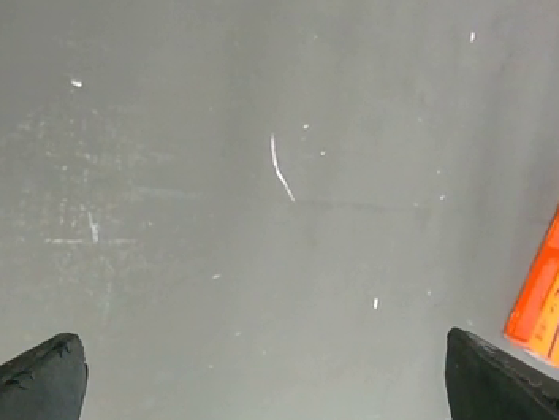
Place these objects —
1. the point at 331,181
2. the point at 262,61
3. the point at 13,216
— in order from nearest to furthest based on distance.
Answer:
1. the point at 13,216
2. the point at 262,61
3. the point at 331,181

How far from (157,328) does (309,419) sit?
149 millimetres

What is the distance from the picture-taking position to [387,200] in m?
0.399

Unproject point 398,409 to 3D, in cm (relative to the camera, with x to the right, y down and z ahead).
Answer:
(9.2, 15.4, 46.9)

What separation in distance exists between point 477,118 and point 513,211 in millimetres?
109

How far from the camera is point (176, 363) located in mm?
312

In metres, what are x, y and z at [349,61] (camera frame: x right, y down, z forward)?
(0.038, -0.080, 0.347)

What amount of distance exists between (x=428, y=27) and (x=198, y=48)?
0.552 ft

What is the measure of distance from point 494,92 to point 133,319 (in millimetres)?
308

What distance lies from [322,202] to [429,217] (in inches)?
4.42

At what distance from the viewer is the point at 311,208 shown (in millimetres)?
353

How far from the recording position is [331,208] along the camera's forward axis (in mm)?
365

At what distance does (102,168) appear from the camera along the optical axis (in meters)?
0.261

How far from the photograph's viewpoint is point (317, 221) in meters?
0.359

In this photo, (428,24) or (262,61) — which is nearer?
(262,61)

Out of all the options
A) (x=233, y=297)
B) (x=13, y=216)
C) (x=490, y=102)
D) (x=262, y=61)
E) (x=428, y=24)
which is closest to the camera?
(x=13, y=216)

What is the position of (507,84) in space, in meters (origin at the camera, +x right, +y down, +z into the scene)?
(0.165, -0.090, 0.463)

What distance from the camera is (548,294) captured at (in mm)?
558

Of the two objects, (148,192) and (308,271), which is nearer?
(148,192)

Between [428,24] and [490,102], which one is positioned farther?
[490,102]

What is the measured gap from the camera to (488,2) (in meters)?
0.423

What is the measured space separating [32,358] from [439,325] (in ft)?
1.330

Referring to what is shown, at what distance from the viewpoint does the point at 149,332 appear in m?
0.296
